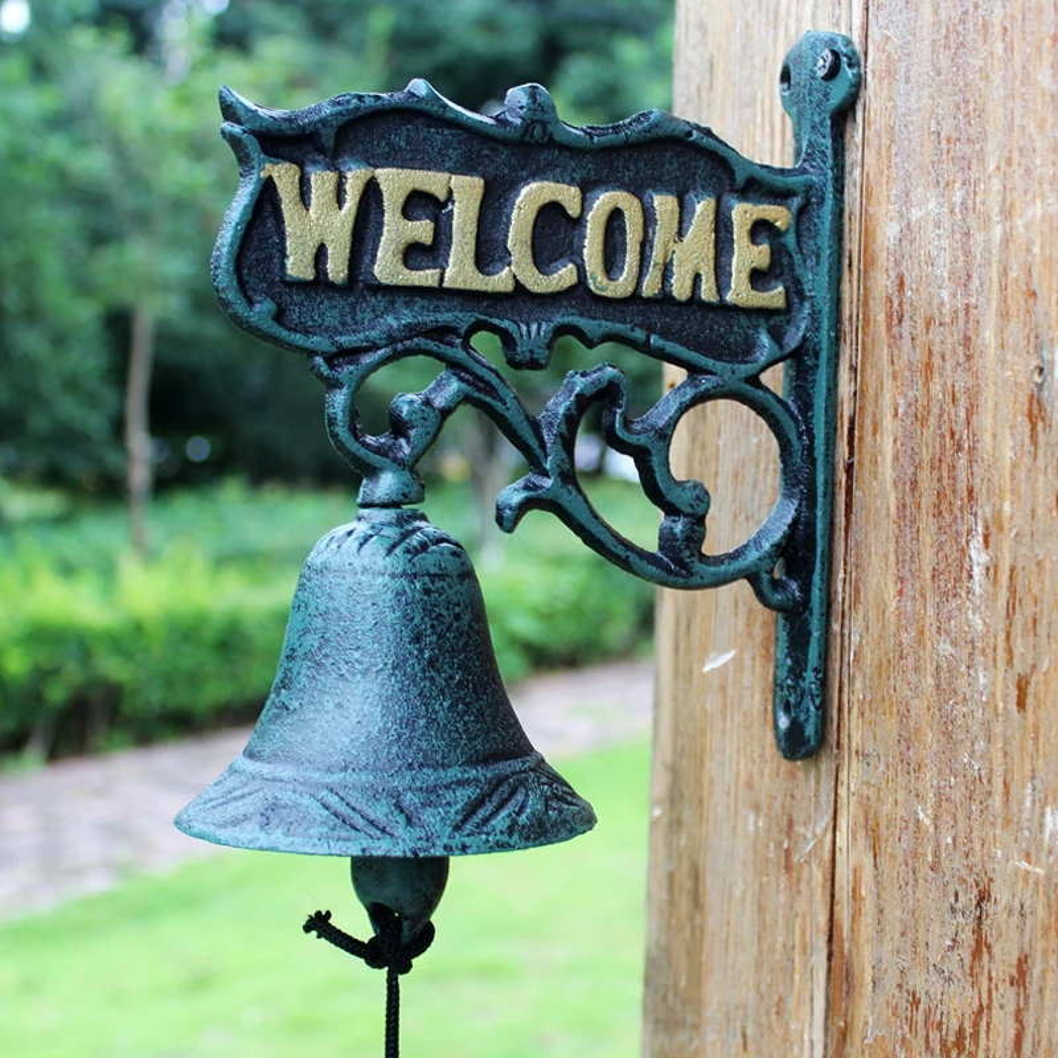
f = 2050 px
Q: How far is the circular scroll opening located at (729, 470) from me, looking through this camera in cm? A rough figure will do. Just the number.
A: 57
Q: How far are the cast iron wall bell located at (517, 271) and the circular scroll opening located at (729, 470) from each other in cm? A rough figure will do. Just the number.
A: 12
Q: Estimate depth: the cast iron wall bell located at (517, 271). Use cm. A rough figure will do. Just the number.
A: 48
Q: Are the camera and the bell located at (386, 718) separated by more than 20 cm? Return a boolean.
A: True
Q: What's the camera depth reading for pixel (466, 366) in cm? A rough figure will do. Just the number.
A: 47
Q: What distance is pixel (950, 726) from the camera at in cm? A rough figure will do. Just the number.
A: 47
